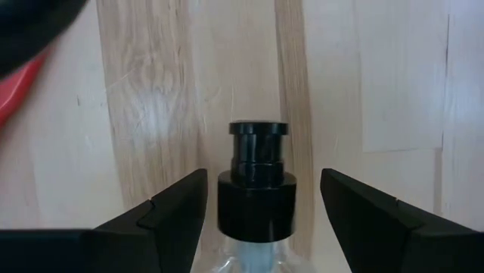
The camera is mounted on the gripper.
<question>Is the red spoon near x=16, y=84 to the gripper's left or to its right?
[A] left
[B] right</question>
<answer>A</answer>
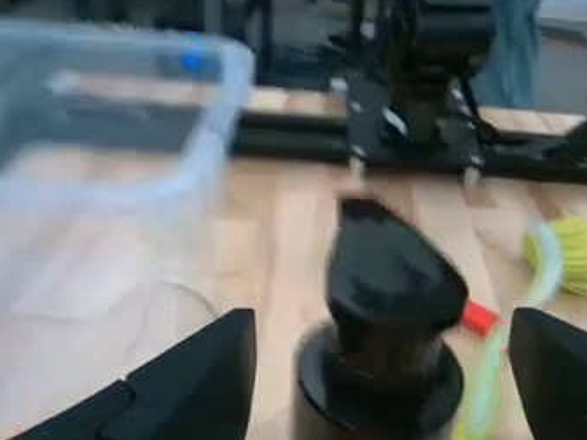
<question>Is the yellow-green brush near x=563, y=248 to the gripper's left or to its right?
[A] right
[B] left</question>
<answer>A</answer>
